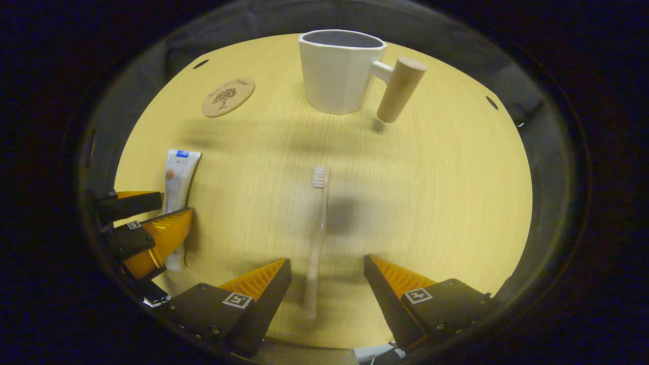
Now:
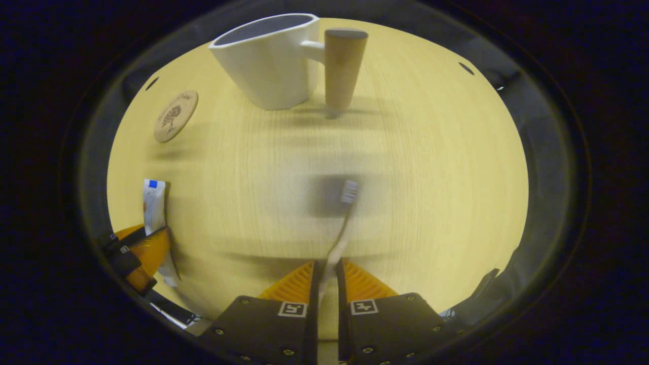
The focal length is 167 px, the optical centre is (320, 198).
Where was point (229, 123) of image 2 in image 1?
[283, 116]
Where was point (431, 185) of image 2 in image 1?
[448, 203]
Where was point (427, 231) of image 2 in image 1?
[439, 245]
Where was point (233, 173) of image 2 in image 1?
[278, 159]
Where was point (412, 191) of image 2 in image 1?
[432, 205]
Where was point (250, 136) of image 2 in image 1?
[302, 131]
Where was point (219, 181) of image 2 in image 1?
[262, 163]
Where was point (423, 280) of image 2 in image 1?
hidden
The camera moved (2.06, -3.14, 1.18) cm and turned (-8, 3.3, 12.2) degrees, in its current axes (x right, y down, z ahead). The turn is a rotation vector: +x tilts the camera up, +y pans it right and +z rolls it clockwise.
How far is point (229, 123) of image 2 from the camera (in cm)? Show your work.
Same point in image 1: (283, 116)
Lens distortion: too large to triangulate
Depth ≈ 14.9 cm
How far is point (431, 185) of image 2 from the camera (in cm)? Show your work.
Same point in image 1: (448, 203)
Lens distortion: too large to triangulate
Depth ≈ 15.4 cm
